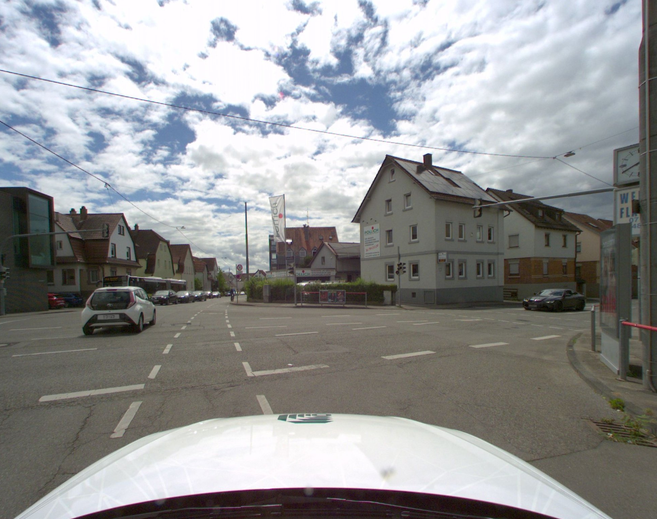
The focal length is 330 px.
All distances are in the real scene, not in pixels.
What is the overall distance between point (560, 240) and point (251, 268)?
32.7 meters

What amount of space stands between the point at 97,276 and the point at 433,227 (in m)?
34.8

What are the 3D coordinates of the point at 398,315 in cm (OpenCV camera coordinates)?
(338, 274, 1624)

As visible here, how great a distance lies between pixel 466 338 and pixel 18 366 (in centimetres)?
1069

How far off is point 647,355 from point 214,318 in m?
13.0

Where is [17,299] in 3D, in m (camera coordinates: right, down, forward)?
(-23.77, 2.95, 22.78)

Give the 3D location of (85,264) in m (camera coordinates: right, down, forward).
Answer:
(-26.85, 0.55, 34.04)

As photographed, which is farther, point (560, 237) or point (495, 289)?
point (560, 237)

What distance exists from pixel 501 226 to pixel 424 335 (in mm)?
25174

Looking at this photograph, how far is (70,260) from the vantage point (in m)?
32.1

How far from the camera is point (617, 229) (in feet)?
19.7

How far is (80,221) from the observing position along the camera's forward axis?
1441 inches

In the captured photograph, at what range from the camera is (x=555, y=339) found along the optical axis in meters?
10.4

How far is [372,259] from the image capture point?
3248 cm

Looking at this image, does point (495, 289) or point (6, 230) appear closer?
point (6, 230)

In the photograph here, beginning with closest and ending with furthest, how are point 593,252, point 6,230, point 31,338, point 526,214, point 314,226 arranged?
point 31,338 < point 6,230 < point 526,214 < point 593,252 < point 314,226

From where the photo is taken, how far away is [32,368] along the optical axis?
514 cm

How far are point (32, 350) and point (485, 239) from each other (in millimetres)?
31137

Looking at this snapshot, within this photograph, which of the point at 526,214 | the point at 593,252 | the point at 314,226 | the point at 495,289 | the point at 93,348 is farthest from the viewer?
the point at 314,226

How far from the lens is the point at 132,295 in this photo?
9.32 meters

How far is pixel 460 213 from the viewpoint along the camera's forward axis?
1113 inches

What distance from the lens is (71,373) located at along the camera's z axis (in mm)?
4933

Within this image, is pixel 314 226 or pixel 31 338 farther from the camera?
pixel 314 226
